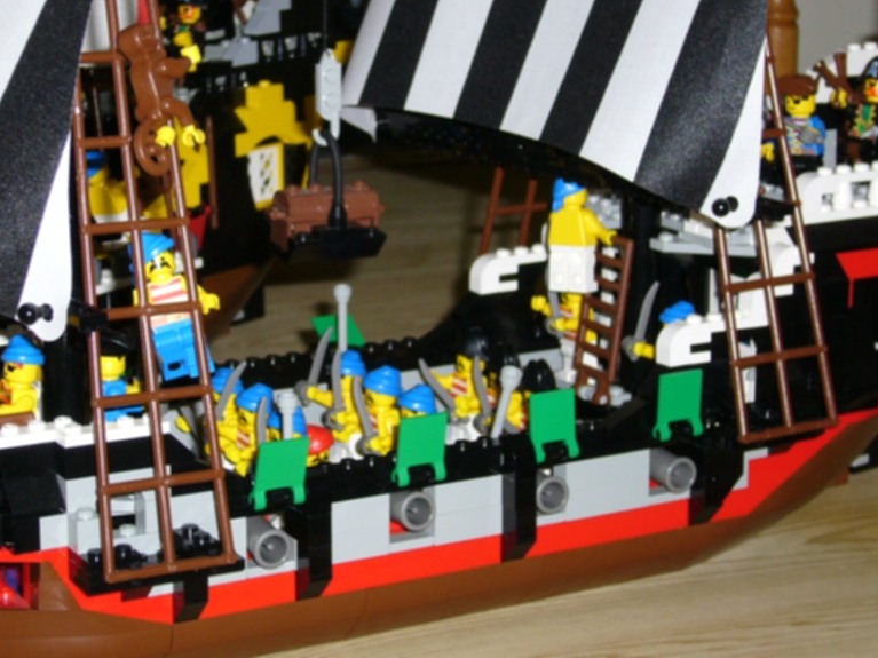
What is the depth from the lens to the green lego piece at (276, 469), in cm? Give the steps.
Edge pixels: (294, 436), (294, 504)
Actual span across the view ≈ 2.0 cm
Span in pixels = 504 - 436 = 68 px
Focal length ≈ 2230 px
Depth = focal length · actual span / span in pixels = 2230 · 2.0 / 68 = 65.6 cm
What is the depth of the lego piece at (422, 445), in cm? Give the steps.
Edge pixels: (405, 417), (405, 486)
Actual span across the view ≈ 2.1 cm
Span in pixels = 486 - 417 = 69 px
Depth = focal length · actual span / span in pixels = 2230 · 2.1 / 69 = 67.9 cm
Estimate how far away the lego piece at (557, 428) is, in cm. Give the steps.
Edge pixels: (537, 392), (542, 463)
Actual span across the view ≈ 2.2 cm
Span in pixels = √((542 - 537)² + (463 - 392)²) = 71 px
Depth = focal length · actual span / span in pixels = 2230 · 2.2 / 71 = 69.1 cm
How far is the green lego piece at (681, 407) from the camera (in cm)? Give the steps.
Edge pixels: (668, 372), (667, 440)
Actual span across the view ≈ 2.2 cm
Span in pixels = √((668 - 667)² + (440 - 372)²) = 68 px
Depth = focal length · actual span / span in pixels = 2230 · 2.2 / 68 = 72.1 cm
